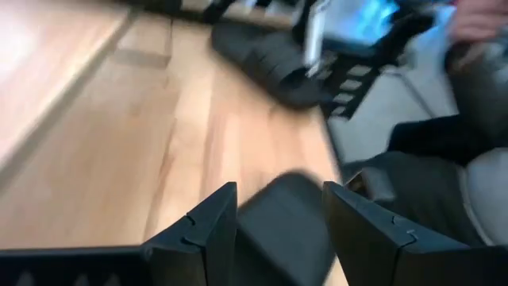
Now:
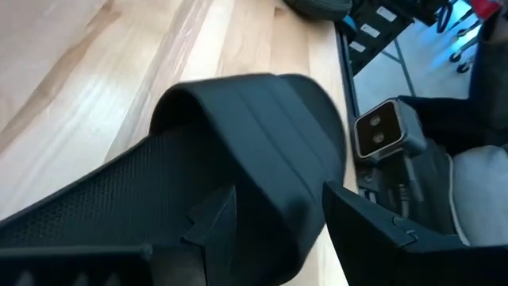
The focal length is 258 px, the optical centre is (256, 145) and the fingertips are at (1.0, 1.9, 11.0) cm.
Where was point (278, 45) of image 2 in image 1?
[277, 146]
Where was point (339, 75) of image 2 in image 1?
[325, 151]
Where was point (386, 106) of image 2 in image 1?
[358, 177]
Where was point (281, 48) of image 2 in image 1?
[279, 147]
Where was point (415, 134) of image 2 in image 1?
[382, 192]
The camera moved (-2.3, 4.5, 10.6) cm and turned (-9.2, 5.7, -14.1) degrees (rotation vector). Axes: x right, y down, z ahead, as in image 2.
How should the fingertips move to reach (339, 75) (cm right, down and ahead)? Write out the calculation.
Match in image 1: (325, 151)
Lens distortion: small
Without the rotation = (325, 151) rotated by (9.2, -5.7, 14.1) degrees = (300, 123)
Parallax in y = 123 - 75 = 48 px
Pixels from centre = 123 - 145 = -22 px
Depth = (focal length × move down - pixels from centre × move ahead) / parallax = (258 × 4.5 - (-22) × 10.6) / 48 = (1161 - (-233.2)) / 48 = 1394.2 / 48 = 29.0 cm
Right of the camera = (x - centre x) × depth / focal length = (339 - 256) × 29.0 / 258 = 9.3 cm
Down from the camera = (y - centre y) × depth / focal length = (75 - 145) × 29.0 / 258 = -7.9 cm
Offset = (right, down, depth) - fingertips = (9.3, -7.9, 29.0) - (1.0, 1.9, 11.0) = (8.3, -9.8, 18.0) cm
Between the fingers? no
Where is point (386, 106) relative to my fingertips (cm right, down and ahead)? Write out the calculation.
Match in image 1: (358, 177)
Lens distortion: small
Without the rotation = (358, 177) rotated by (9.2, -5.7, 14.1) degrees = (323, 155)
Parallax in x = 323 - 386 = -63 px
Pixels from centre = 323 - 256 = 67 px
Depth = (focal length × move right - pixels from centre × move ahead) / parallax = (258 × (-2.3) - 67 × 10.6) / (-63) = (-593.4 - 710.2) / (-63) = -1303.6 / (-63) = 20.7 cm
Right of the camera = (x - centre x) × depth / focal length = (386 - 256) × 20.7 / 258 = 10.4 cm
Down from the camera = (y - centre y) × depth / focal length = (106 - 145) × 20.7 / 258 = -3.1 cm
Offset = (right, down, depth) - fingertips = (10.4, -3.1, 20.7) - (1.0, 1.9, 11.0) = (9.4, -5.0, 9.7) cm
Between the fingers? no
